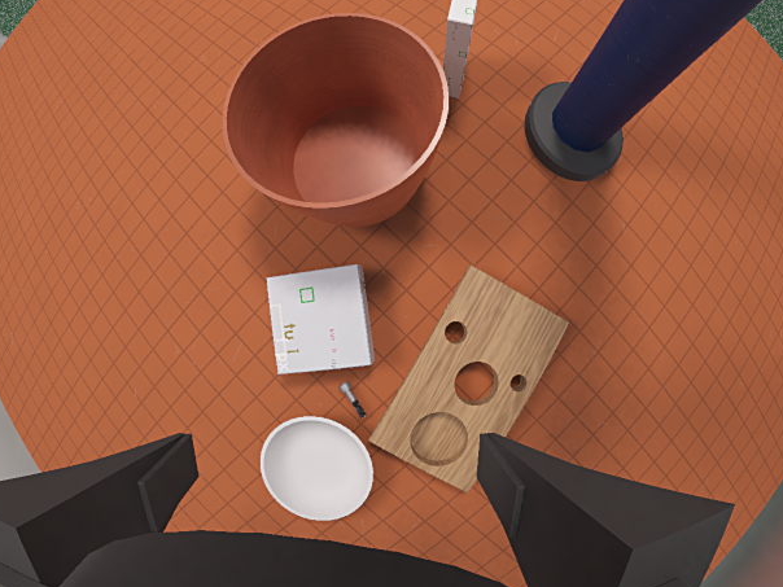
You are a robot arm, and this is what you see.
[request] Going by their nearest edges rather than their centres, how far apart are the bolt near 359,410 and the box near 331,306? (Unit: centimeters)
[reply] 1.3 cm
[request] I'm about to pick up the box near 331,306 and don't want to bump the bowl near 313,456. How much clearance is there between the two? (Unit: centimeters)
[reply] 3.6 cm
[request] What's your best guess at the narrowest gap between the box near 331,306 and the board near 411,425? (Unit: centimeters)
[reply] 2.7 cm
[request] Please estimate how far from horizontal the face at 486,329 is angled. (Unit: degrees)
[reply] 0°
